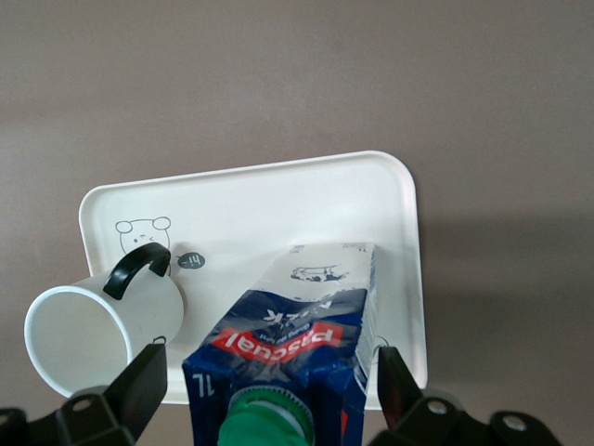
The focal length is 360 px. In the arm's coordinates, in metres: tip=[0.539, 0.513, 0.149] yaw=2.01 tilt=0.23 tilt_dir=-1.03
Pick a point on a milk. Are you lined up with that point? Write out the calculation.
Milk: pixel (297, 343)
Where the gripper would land: (275, 355)
Offset right in the image ≈ 0.014 m
Offset up in the image ≈ 0.014 m
Image right, in the arm's axes = (cos(yaw), sin(yaw)) = (cos(2.01), sin(2.01)) = (-0.425, 0.905)
Image up, in the arm's axes = (-sin(yaw), cos(yaw)) = (-0.905, -0.425)
Move = offset right × image right + offset up × image up = 0.014 × (-0.425, 0.905) + 0.014 × (-0.905, -0.425) = (-0.019, 0.007) m
Target = tip + move = (0.539, 0.513) + (-0.019, 0.007) = (0.520, 0.520) m
Distance to move = √((-0.019)² + 0.007²) = 0.02025 m
Lined up (within 0.02 m)? 0.02025 ≥ 0.02, so no
